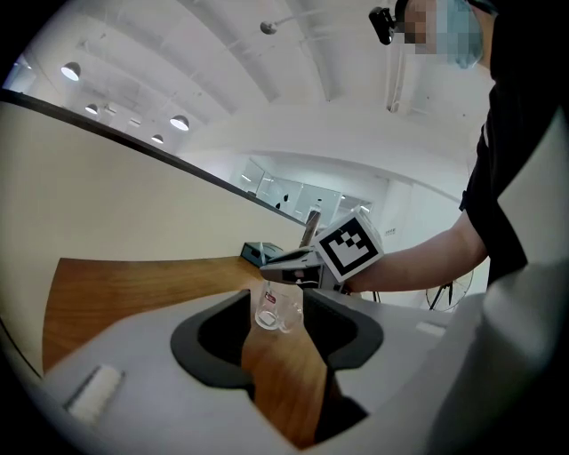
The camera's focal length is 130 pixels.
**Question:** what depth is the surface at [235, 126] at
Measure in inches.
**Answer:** 125.6

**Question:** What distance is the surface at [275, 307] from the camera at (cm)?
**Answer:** 23.0

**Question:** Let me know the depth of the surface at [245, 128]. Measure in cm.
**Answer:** 300.6

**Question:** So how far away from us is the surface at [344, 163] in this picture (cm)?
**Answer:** 201.9

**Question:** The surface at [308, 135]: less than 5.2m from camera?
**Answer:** Yes.

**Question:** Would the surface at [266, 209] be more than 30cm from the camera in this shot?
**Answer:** Yes.

